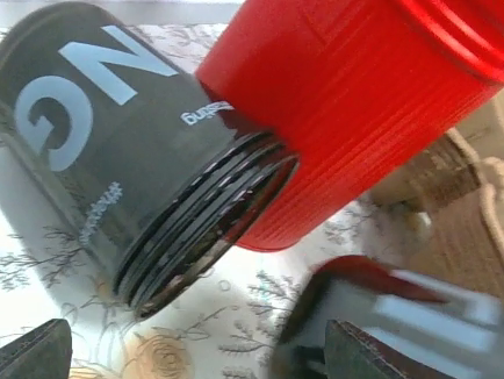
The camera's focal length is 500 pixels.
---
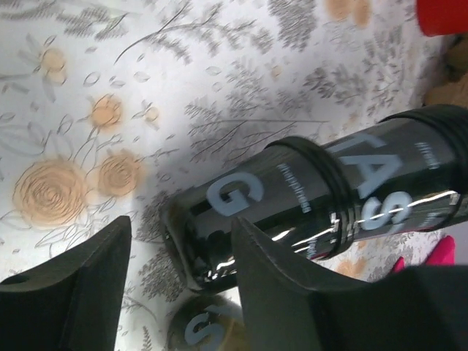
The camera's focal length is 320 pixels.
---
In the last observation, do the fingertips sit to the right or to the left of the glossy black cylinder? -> left
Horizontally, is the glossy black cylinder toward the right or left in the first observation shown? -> left
